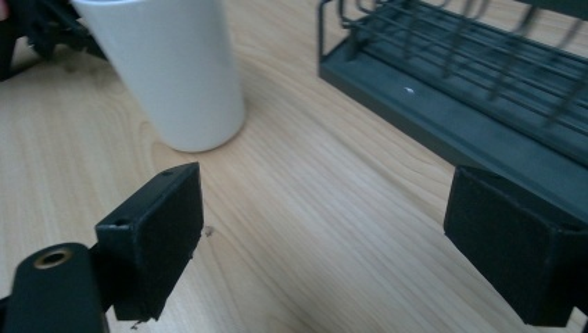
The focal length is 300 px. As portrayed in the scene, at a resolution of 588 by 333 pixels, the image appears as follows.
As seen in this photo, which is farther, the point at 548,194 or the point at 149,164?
the point at 149,164

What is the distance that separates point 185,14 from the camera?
0.459 feet

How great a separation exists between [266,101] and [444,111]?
0.418 ft

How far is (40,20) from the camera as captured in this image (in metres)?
0.23

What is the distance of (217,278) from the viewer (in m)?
0.15

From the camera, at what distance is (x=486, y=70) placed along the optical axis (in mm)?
201

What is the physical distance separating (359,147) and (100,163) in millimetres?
180

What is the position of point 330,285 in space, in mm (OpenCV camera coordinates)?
(18, 58, 146)

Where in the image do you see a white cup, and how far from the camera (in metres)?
[171, 68], 0.155 metres

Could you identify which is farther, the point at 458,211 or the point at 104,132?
the point at 104,132

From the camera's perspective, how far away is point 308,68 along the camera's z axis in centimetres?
26.4

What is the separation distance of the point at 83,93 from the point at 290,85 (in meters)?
0.19

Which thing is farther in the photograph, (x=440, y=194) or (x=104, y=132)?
(x=104, y=132)

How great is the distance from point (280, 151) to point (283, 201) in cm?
4.0

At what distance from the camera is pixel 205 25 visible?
151 millimetres

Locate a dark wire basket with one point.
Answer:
(472, 89)

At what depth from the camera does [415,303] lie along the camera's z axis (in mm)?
138

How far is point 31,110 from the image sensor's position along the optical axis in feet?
0.85

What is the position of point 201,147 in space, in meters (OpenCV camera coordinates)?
(-0.061, -0.012, 0.201)
